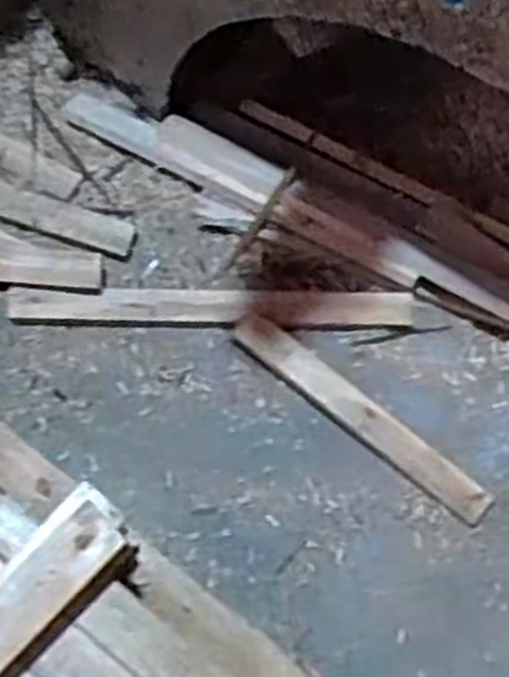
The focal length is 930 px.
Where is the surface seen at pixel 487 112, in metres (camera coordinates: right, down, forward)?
(0.288, -0.280, 1.153)

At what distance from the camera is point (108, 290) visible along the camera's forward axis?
1.12m

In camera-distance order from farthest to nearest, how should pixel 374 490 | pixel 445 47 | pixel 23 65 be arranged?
pixel 23 65, pixel 374 490, pixel 445 47

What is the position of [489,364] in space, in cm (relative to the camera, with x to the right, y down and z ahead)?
(27.8, 3.0, 112.1)

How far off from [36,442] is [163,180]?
363 millimetres

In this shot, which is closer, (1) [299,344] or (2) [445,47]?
(2) [445,47]

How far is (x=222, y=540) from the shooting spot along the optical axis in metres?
1.02

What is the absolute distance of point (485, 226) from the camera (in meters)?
1.15

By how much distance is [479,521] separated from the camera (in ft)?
3.46

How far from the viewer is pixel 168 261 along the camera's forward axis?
1.14 m

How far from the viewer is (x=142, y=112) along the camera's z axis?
118.9 cm

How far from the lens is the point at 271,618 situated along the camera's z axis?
3.263ft

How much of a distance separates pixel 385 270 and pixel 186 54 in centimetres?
34.7

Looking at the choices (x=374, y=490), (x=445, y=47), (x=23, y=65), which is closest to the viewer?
(x=445, y=47)

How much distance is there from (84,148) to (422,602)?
680 millimetres

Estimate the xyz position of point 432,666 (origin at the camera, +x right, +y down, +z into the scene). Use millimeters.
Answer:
(186, 343, 998)

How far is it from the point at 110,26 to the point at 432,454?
0.64m

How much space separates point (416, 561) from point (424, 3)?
1.943 ft

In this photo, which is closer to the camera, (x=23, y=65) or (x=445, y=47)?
(x=445, y=47)

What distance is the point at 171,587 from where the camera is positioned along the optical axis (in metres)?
0.73

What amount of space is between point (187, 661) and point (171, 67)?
2.302ft

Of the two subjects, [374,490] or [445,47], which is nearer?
[445,47]

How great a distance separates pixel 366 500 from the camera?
41.22 inches
